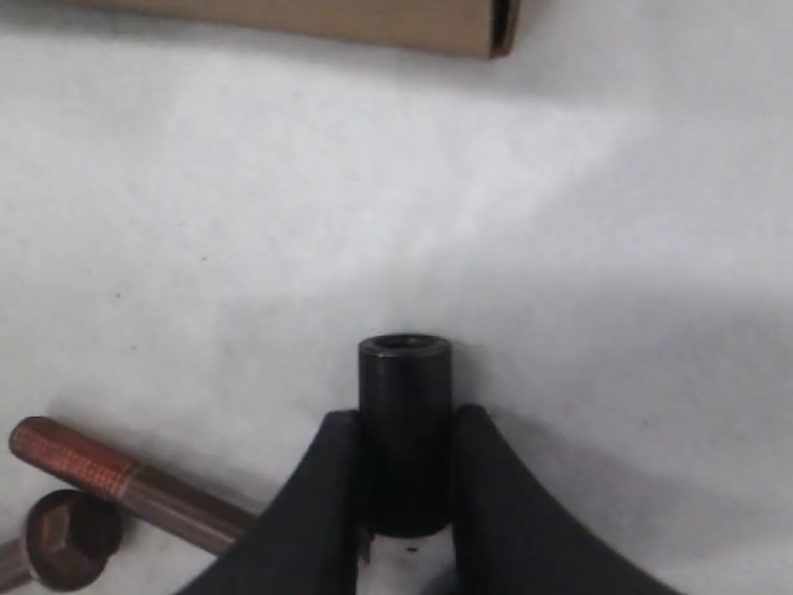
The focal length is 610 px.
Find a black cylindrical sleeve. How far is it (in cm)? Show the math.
Location: (405, 397)
Edges: (405, 334), (405, 537)
Apparent size = 537 − 334 = 203 px
Physical size ≈ 3.6 cm
Distance from the camera = focal length × physical size ÷ apparent size = 610 × 3.6 ÷ 203 = 10.8 cm
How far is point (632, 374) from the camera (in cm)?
11.5
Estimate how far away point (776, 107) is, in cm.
10.9
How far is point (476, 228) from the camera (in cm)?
11.7
